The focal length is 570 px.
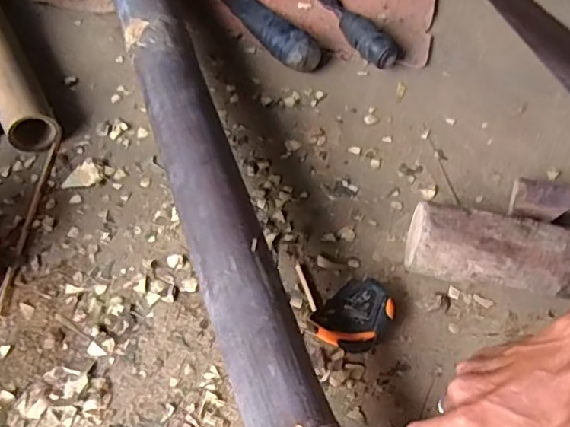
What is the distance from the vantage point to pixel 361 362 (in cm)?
51.3

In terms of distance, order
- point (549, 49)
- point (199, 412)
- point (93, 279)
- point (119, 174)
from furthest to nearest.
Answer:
point (549, 49), point (119, 174), point (93, 279), point (199, 412)

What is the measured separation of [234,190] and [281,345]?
14.5 cm

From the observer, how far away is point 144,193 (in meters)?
0.60

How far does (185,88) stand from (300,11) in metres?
0.25

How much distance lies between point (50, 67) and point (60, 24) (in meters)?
0.08

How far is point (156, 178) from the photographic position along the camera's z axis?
2.008 ft

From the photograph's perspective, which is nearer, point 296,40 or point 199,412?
point 199,412

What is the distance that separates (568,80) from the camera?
64.5 cm

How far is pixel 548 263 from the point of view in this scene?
19.43 inches

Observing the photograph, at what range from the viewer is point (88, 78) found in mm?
678

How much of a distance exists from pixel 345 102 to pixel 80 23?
13.36 inches

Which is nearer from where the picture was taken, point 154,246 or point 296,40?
point 154,246

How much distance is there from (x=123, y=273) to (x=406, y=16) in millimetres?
462

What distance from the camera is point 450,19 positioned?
716mm

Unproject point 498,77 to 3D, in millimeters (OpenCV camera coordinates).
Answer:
(257, -163, 677)

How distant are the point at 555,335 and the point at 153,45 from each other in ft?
1.48

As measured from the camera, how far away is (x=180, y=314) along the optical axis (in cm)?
54.0

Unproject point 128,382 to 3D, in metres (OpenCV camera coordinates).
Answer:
(-0.138, 0.150, 0.508)

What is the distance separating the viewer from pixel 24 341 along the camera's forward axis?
20.70 inches

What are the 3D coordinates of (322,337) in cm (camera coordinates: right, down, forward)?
(3.4, 11.2, 51.0)

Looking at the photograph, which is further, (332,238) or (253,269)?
(332,238)

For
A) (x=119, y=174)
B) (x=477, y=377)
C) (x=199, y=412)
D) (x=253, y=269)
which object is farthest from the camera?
(x=119, y=174)
